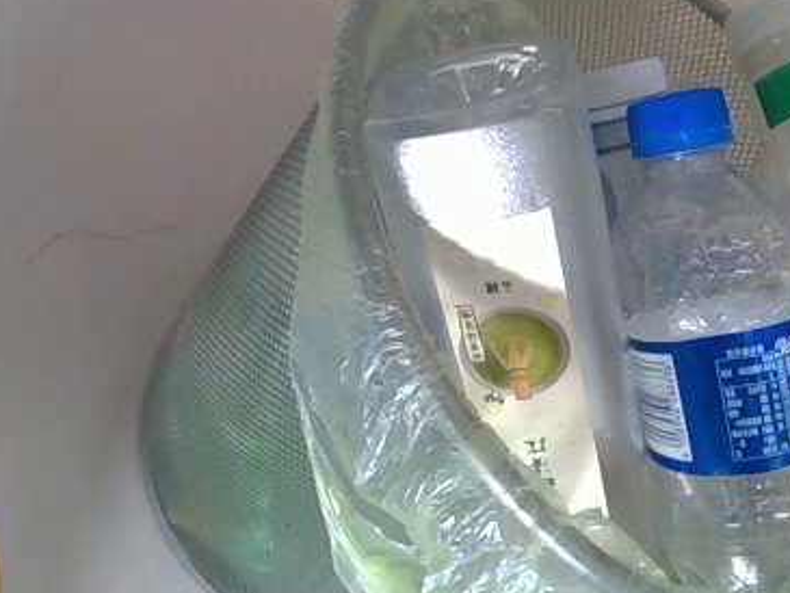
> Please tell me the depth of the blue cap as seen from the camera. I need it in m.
0.257
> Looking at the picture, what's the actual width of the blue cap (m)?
0.018
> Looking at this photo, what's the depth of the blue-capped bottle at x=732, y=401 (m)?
0.241
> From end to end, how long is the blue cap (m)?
0.030
